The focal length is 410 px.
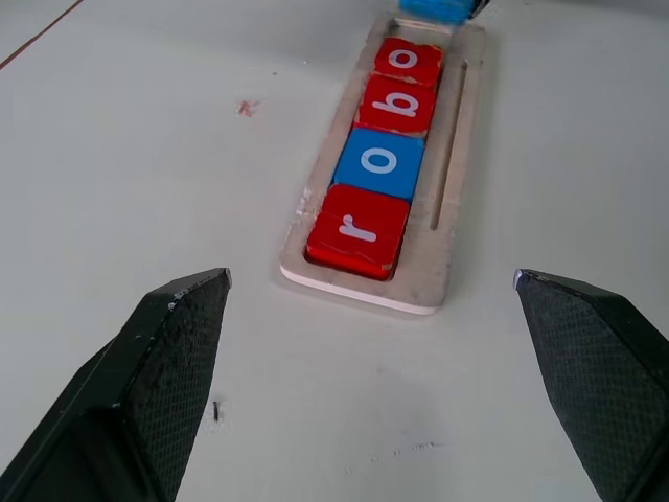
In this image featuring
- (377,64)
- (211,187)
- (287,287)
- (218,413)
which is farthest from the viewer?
(377,64)

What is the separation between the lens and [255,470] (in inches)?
4.77

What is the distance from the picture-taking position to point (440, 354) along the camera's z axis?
0.457 ft

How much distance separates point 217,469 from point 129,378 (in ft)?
0.254

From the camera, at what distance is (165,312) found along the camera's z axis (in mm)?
71

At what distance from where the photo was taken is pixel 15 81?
0.202m

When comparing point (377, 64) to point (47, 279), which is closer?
point (47, 279)

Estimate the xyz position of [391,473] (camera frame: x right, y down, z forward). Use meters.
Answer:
(0.017, 0.066, 0.122)

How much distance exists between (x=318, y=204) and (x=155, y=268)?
0.216 ft

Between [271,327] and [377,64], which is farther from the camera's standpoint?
[377,64]

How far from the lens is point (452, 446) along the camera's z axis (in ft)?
0.411

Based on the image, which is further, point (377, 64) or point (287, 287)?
point (377, 64)

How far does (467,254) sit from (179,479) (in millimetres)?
123

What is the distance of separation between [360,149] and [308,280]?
6.1 centimetres

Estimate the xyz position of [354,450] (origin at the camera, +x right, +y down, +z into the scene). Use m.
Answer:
(0.006, 0.060, 0.125)

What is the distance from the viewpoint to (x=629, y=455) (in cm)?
6.5

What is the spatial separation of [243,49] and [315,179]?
102 mm

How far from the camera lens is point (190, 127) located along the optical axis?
19.0 cm

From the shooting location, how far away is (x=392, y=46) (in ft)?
0.653

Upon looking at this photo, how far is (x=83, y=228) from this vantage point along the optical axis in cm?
16.2

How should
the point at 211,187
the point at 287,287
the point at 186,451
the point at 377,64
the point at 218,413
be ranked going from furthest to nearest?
1. the point at 377,64
2. the point at 211,187
3. the point at 287,287
4. the point at 218,413
5. the point at 186,451

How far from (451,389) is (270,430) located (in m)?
0.059

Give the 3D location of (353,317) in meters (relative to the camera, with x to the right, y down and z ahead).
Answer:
(0.007, 0.023, 0.145)
